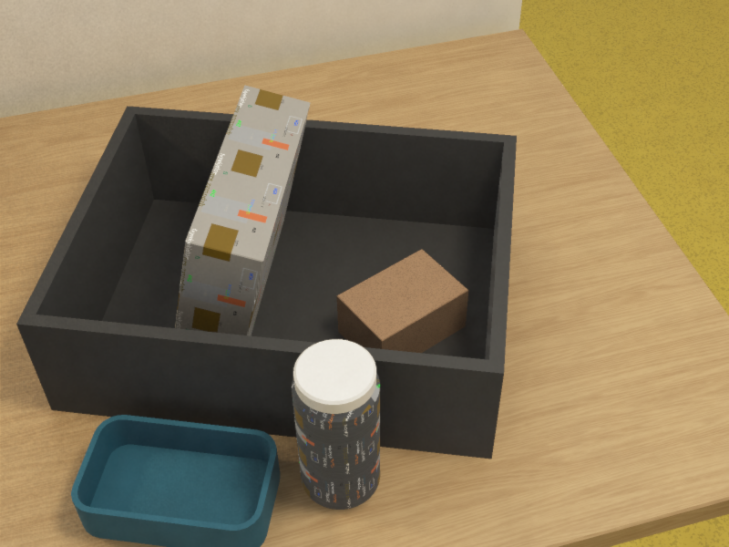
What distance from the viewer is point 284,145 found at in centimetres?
89.6

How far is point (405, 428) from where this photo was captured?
2.760 feet

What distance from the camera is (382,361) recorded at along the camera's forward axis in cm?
78.0

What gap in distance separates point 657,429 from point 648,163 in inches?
69.73

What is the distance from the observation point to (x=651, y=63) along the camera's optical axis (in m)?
2.839

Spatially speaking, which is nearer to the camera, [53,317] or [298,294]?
[53,317]

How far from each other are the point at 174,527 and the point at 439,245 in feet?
1.361

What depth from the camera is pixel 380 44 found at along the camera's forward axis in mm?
1323

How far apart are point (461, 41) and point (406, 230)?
1.226 ft

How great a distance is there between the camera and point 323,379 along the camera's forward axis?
73.0cm

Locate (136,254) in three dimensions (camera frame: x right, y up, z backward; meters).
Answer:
(-0.239, 0.020, -1.032)

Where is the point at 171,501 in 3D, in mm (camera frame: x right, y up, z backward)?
(-162, -192, -827)

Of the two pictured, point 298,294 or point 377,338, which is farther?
point 298,294

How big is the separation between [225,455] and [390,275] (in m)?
0.226

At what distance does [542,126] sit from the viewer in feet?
3.865

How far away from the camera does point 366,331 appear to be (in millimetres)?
896

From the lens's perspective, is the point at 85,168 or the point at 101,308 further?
the point at 85,168
